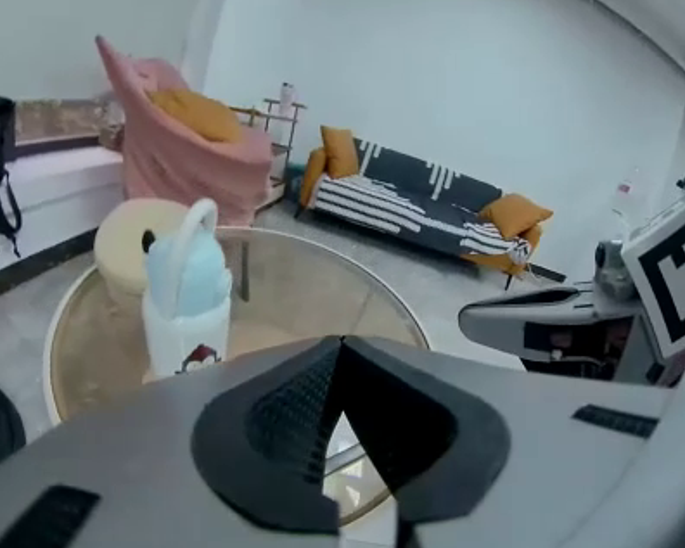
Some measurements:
The distance between the lens and the bottle at pixel (x=182, y=296) is 0.2 meters.
The distance between the lens and pixel (x=289, y=47) is 1.6 meters.
The distance between the lens and pixel (x=419, y=280) is 1.6 meters.
